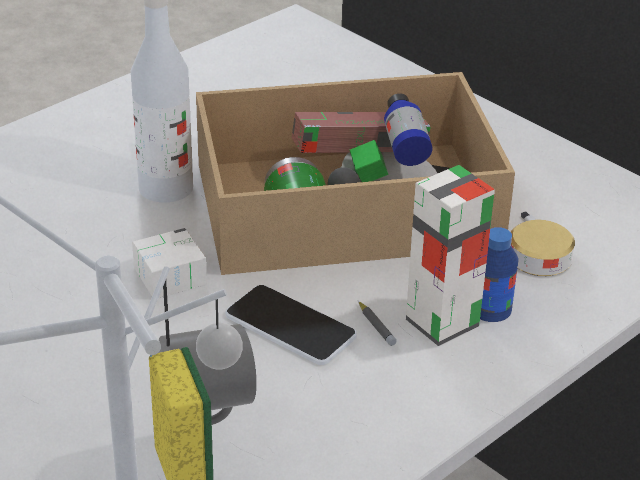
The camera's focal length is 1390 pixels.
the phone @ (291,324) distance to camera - 1.70 metres
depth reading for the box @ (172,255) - 1.75 metres
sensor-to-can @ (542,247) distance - 1.79 metres
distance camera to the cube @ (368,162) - 1.87 metres
